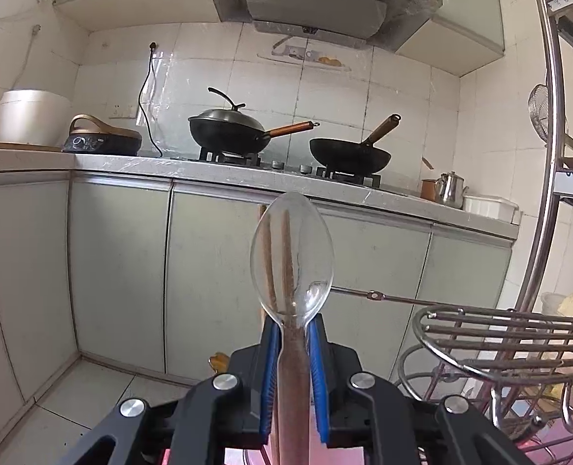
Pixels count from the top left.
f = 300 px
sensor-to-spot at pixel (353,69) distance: 132.8 centimetres.
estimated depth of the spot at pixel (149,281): 88.0 centimetres.
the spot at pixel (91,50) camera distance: 123.7 centimetres.
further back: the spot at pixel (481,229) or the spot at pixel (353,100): The spot at pixel (353,100).
